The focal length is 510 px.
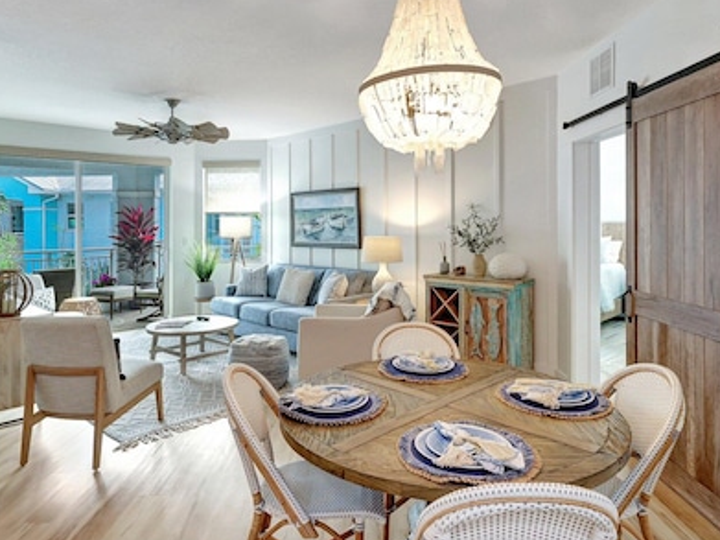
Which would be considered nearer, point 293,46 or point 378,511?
point 378,511

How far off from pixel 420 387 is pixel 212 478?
1.52m

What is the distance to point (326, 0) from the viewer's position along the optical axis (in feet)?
8.91

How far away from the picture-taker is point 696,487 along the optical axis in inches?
102

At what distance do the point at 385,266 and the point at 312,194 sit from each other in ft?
5.48

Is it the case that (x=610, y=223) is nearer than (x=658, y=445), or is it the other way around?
(x=658, y=445)

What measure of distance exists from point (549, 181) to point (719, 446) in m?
2.50

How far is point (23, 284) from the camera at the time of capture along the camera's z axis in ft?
12.6

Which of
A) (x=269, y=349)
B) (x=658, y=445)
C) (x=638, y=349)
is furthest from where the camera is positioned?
(x=269, y=349)

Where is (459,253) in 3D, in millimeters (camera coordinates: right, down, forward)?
(983, -183, 5152)

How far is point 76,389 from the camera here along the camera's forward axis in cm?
296

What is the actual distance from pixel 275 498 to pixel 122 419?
8.19 feet

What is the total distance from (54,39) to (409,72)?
9.23ft

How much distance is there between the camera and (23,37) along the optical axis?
3174mm

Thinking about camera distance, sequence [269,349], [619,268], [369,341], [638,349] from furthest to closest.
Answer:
[619,268]
[269,349]
[369,341]
[638,349]

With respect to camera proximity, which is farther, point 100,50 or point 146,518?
point 100,50

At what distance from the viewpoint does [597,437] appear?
62.4 inches

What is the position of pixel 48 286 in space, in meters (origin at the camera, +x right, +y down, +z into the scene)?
(-3.52, 0.17, 5.71)

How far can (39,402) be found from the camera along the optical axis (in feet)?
9.97

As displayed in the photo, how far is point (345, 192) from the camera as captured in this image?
6190 mm

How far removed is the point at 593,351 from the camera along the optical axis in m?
4.11

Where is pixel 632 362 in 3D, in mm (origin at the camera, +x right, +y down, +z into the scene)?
(1601, 530, 3126)

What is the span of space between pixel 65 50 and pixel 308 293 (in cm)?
348
